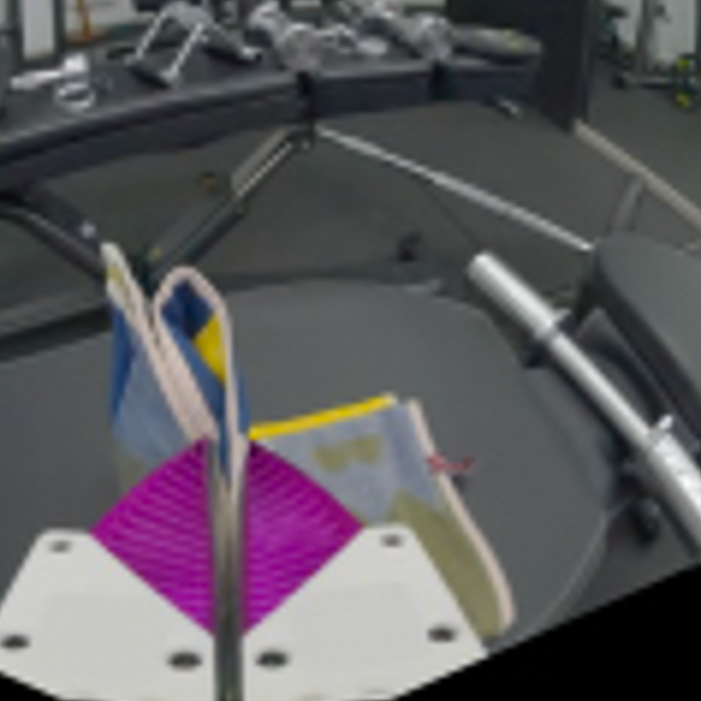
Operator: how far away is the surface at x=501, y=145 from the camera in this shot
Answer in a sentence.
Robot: Seen from the camera, the surface at x=501, y=145 lies at a depth of 207 centimeters.
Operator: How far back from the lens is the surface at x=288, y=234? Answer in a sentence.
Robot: The camera sees the surface at x=288, y=234 at a depth of 148 centimeters.
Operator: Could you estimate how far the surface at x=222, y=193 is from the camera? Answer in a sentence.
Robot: The surface at x=222, y=193 has a depth from the camera of 96 centimeters.
